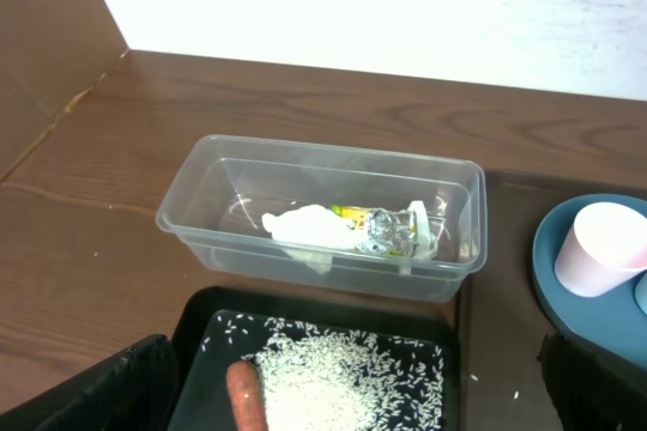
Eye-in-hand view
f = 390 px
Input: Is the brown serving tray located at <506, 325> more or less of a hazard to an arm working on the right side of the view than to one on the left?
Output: more
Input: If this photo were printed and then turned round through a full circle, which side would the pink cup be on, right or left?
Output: right
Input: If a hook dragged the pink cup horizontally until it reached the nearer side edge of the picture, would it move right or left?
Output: right
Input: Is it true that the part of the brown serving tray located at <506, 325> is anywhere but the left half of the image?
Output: yes
